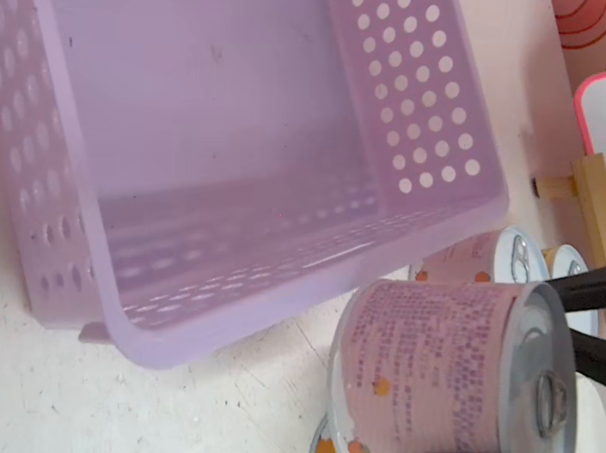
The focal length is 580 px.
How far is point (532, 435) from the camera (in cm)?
18.1
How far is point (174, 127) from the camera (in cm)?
28.3
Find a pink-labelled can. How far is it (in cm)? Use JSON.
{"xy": [452, 370], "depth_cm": 17.6}
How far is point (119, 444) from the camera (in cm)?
23.7
